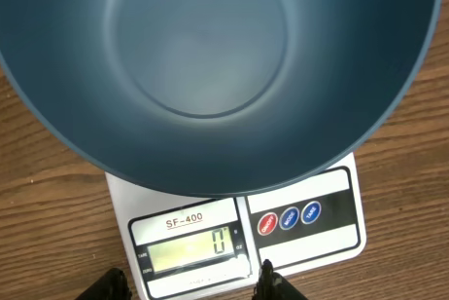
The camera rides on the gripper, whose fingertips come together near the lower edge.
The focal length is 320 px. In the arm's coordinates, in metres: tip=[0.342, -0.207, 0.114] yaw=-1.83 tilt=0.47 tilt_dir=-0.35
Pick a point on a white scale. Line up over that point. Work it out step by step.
White scale: at (200, 241)
Spot straight below the gripper: (188, 231)
Error right in the image ≈ 0.008 m
Error up in the image ≈ -0.006 m
Image right, in the arm's axes = (cos(yaw), sin(yaw)) = (cos(-1.83), sin(-1.83)) = (-0.256, -0.967)
Image up, in the arm's axes = (-sin(yaw), cos(yaw)) = (0.967, -0.256)
Move = error right · image right + error up · image up = 0.008 · (-0.256, -0.967) + (-0.006) · (0.967, -0.256) = (-0.008, -0.006) m
Target = tip + move = (0.342, -0.207) + (-0.008, -0.006) = (0.334, -0.213) m
Distance to move = √((-0.008)² + (-0.006)²) = 0.010 m
Lined up before moving (within 0.02 m)? 0.010 < 0.02, so yes
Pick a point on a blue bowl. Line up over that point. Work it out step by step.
Blue bowl: at (213, 94)
Spot straight below the gripper: (188, 231)
Error right in the image ≈ 0.013 m
Error up in the image ≈ 0.080 m
Image right, in the arm's axes = (cos(yaw), sin(yaw)) = (cos(-1.83), sin(-1.83)) = (-0.256, -0.967)
Image up, in the arm's axes = (-sin(yaw), cos(yaw)) = (0.967, -0.256)
Move = error right · image right + error up · image up = 0.013 · (-0.256, -0.967) + 0.080 · (0.967, -0.256) = (0.074, -0.033) m
Target = tip + move = (0.342, -0.207) + (0.074, -0.033) = (0.416, -0.240) m
Distance to move = √(0.074² + (-0.033)²) = 0.081 m
Lined up before moving (within 0.02 m)? 0.081 ≥ 0.02, so no
